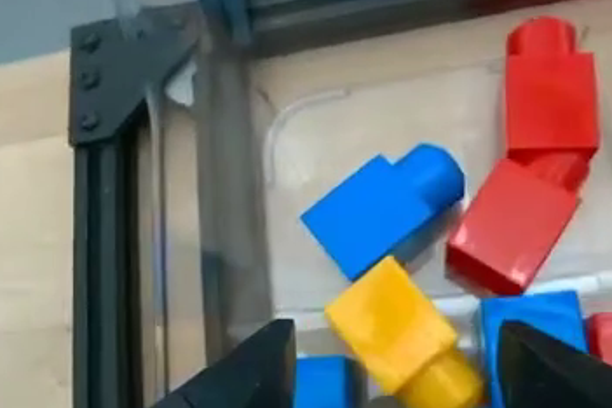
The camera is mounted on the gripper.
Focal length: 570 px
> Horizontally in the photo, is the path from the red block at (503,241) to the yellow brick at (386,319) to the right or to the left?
left
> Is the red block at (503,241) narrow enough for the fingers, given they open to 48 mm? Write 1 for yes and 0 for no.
1
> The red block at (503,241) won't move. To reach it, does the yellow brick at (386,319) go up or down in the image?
up
